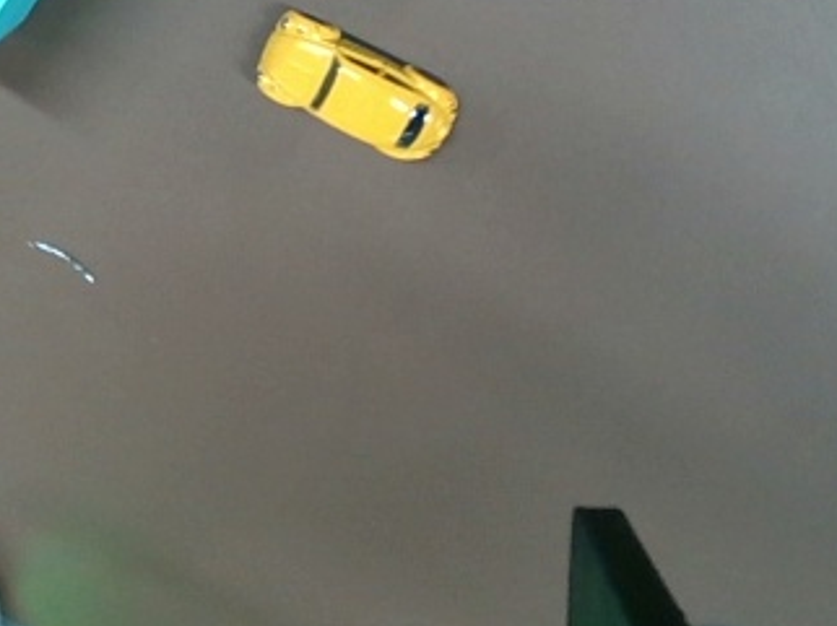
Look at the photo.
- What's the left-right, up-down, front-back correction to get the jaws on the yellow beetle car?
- 1 millimetre to the right, then 87 millimetres up, then 368 millimetres forward
